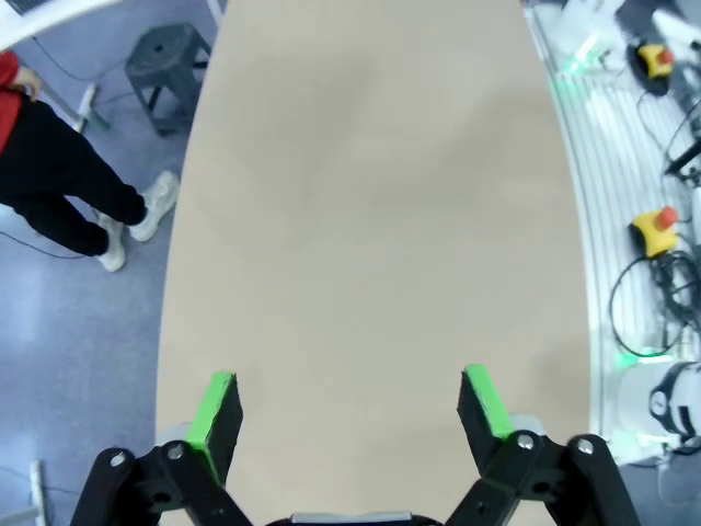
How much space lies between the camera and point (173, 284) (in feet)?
1.721

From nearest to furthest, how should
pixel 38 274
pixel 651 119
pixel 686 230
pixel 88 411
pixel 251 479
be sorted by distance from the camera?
pixel 251 479 < pixel 686 230 < pixel 651 119 < pixel 88 411 < pixel 38 274

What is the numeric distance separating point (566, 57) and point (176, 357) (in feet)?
3.293

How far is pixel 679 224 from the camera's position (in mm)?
657

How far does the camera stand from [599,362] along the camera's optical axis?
1.988 feet

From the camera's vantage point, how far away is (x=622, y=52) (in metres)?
0.691

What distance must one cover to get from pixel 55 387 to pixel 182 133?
129.2 cm

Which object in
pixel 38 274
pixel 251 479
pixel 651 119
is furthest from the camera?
pixel 38 274

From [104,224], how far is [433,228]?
148.9cm

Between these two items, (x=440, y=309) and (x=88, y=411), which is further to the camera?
(x=88, y=411)

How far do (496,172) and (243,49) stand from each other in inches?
19.05

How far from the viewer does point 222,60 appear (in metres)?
0.619

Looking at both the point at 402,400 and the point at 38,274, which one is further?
the point at 38,274

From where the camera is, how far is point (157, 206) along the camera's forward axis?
1.466m

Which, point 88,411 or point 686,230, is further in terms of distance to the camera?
point 88,411

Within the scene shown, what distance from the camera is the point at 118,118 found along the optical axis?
65.62 inches

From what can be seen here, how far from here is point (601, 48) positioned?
683 millimetres

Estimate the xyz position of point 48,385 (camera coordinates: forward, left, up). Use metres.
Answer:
(1.368, 1.350, -0.515)

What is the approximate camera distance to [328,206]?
21.28 inches

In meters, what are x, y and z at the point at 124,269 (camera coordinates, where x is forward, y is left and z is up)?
(1.478, 0.939, 0.006)

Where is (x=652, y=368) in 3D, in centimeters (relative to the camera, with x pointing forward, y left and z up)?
(51.9, -51.3, -16.6)

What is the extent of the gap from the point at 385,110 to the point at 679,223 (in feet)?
2.287

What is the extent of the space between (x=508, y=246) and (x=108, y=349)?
5.041 ft
